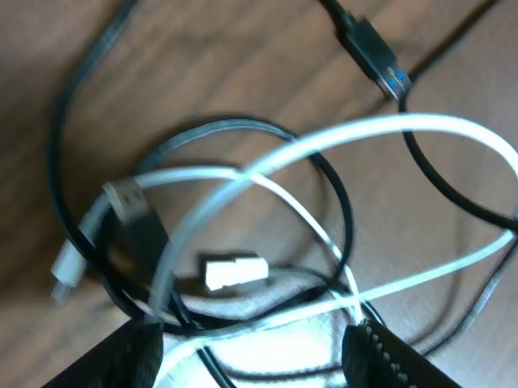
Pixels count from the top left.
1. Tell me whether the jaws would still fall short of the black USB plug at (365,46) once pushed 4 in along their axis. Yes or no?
Yes
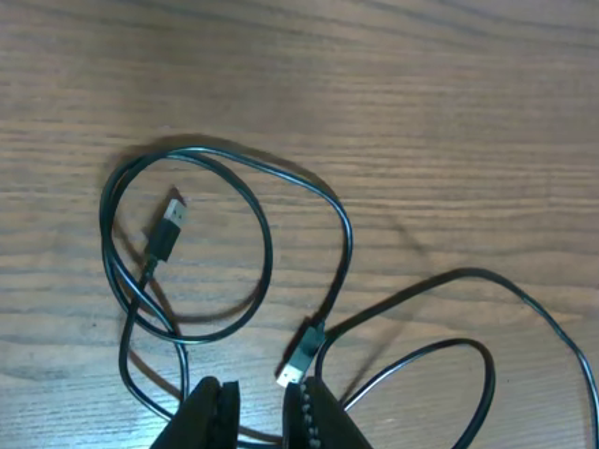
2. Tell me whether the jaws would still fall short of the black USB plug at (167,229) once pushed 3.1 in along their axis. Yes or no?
Yes
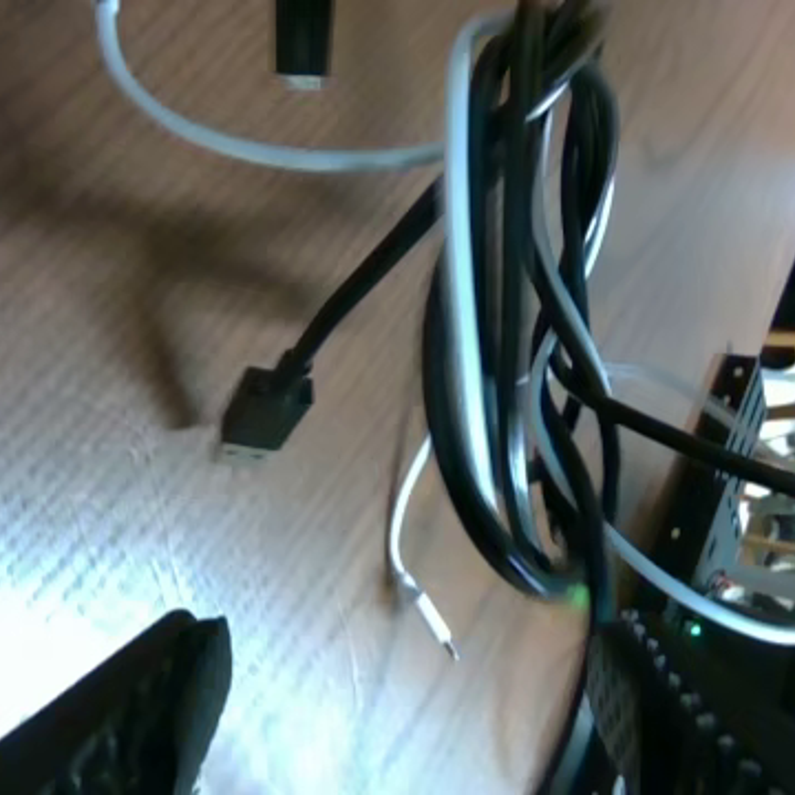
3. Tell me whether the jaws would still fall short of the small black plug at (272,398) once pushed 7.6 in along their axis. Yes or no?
No
